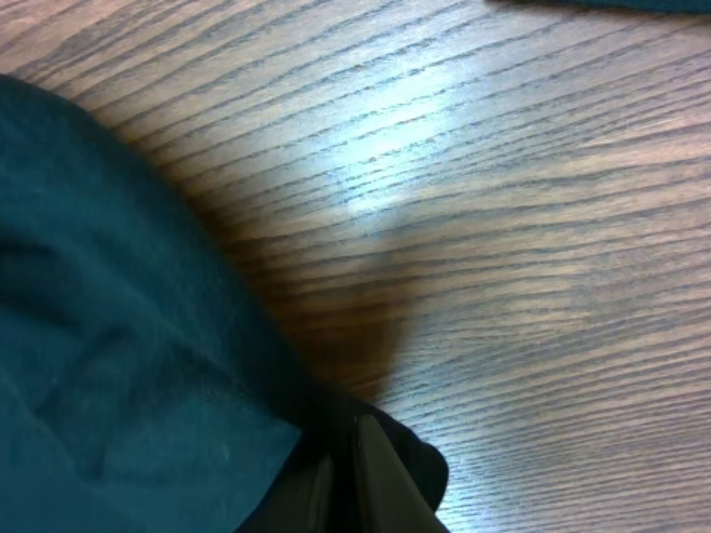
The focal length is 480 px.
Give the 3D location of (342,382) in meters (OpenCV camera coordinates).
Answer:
(-0.006, 0.052, 0.214)

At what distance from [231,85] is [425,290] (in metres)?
0.120

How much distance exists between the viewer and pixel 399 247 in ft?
0.665

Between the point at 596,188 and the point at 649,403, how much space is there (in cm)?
9.1

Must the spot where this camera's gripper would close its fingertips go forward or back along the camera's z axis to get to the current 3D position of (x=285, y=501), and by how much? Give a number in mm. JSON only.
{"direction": "back", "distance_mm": 35}

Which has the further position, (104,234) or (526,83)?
(104,234)

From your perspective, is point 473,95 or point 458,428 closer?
point 473,95

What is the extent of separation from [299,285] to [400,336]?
4.9cm

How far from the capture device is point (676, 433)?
0.200 meters

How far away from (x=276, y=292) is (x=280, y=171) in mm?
53

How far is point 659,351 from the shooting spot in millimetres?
196

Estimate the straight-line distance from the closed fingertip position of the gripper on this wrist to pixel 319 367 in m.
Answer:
0.121

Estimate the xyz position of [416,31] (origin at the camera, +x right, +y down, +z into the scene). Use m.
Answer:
(0.024, -0.093, 0.190)

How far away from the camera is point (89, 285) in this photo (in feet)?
0.723

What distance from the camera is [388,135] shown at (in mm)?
197

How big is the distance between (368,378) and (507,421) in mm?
62

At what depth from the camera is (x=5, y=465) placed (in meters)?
0.245

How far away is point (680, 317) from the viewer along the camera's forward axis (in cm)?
19.3

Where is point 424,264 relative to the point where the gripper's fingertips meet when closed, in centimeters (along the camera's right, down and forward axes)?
(3.2, -3.5, 10.8)

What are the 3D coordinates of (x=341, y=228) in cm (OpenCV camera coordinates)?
(-0.6, -1.6, 20.5)

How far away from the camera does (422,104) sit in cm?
19.3

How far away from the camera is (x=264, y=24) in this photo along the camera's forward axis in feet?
0.644

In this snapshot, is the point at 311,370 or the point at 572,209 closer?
the point at 572,209

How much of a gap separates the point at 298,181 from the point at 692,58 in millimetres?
157

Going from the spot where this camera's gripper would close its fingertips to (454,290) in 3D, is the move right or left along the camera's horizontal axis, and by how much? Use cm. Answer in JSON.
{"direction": "right", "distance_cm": 4.4}
